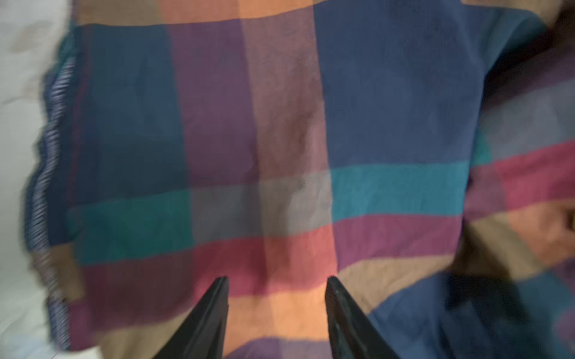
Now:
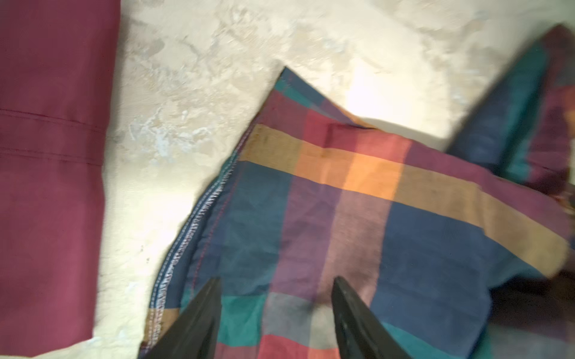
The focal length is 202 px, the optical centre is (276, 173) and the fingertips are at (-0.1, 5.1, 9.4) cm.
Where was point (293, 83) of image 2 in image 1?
out of view
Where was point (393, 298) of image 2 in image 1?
[348, 124]
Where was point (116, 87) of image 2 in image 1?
out of view
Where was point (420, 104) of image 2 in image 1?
out of view
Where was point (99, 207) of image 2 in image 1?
out of view
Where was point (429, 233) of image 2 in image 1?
[373, 25]
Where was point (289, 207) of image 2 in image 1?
[177, 70]
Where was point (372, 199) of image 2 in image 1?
[287, 17]
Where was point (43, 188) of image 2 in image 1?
out of view
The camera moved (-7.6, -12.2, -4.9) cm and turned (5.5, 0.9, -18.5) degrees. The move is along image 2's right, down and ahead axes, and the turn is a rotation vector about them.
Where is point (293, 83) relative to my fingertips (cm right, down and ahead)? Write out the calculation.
In image 1: out of view, so can't triangulate
Depth by eye ≈ 19.3 cm
Right of the camera ≈ 1.7 cm
Down from the camera ≈ -8.0 cm
From the fingertips = (right, down, depth) - fingertips = (1.7, -8.0, 19.3) - (-0.1, 5.1, 9.4) = (1.8, -13.1, 9.9) cm
Would the fingertips close on that exact spot? no
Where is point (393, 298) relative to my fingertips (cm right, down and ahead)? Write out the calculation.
In image 1: (348, 124)
Lens distortion: small
With the camera's turn undone = (348, 124) rotated by (-5.5, -0.9, 18.5) degrees = (352, 168)
Disparity in y = 168 - 298 = -130 px
Pixels from centre = 168 - 173 = -5 px
Depth = (focal length * move down - pixels from centre * move ahead) / disparity = (202 * (-12.2) - (-5) * (-4.9)) / (-130) = (-2464.4 - 24.5) / (-130) = -2488.9 / (-130) = 19.1 cm
Right of the camera ≈ 11.2 cm
Down from the camera ≈ 11.1 cm
From the fingertips = (right, down, depth) - fingertips = (11.2, 11.1, 19.1) - (-0.1, 5.1, 9.4) = (11.3, 6.0, 9.7) cm
Would the fingertips close on that exact spot? no
